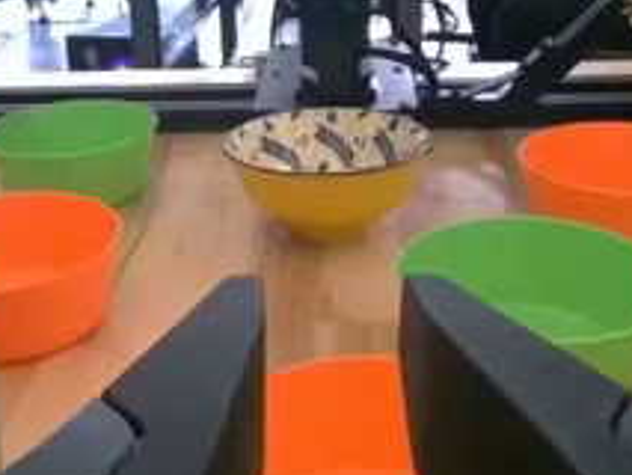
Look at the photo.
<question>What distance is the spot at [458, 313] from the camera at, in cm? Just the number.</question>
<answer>9.5</answer>
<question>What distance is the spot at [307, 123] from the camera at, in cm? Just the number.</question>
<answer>62.8</answer>
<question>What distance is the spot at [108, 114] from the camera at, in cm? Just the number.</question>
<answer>68.1</answer>
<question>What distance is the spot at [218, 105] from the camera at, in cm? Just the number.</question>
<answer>77.7</answer>
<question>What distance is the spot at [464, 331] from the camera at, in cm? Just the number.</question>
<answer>9.1</answer>
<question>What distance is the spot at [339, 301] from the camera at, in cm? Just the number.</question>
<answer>50.6</answer>
